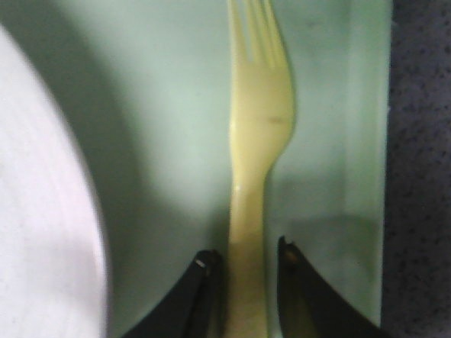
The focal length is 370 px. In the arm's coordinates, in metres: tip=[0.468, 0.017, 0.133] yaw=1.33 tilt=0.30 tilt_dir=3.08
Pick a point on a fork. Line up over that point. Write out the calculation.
Fork: pixel (262, 101)
Going straight down, the gripper lands at: (252, 269)
Error right in the image ≈ 0.004 m
Error up in the image ≈ 0.055 m
Image right, in the arm's axes = (cos(yaw), sin(yaw)) = (cos(1.33), sin(1.33)) = (0.238, 0.971)
Image up, in the arm's axes = (-sin(yaw), cos(yaw)) = (-0.971, 0.238)
Move = error right × image right + error up × image up = 0.004 × (0.238, 0.971) + 0.055 × (-0.971, 0.238) = (-0.052, 0.017) m
Goal = tip + move = (0.468, 0.017) + (-0.052, 0.017) = (0.416, 0.034) m
Length of the move = √((-0.052)² + 0.017²) = 0.055 m
Lined up already (within 0.02 m)? 0.055 ≥ 0.02, so no
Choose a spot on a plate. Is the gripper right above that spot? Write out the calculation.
Plate: pixel (53, 265)
Going straight down, the gripper lands at: (252, 269)
Error right in the image ≈ -0.068 m
Error up in the image ≈ 0.003 m
Image right, in the arm's axes = (cos(yaw), sin(yaw)) = (cos(1.33), sin(1.33)) = (0.238, 0.971)
Image up, in the arm's axes = (-sin(yaw), cos(yaw)) = (-0.971, 0.238)
Move = error right × image right + error up × image up = -0.068 × (0.238, 0.971) + 0.003 × (-0.971, 0.238) = (-0.019, -0.065) m
Goal = tip + move = (0.468, 0.017) + (-0.019, -0.065) = (0.449, -0.048) m
Length of the move = √((-0.019)² + (-0.065)²) = 0.068 m
Lined up (within 0.02 m)? 0.068 ≥ 0.02, so no
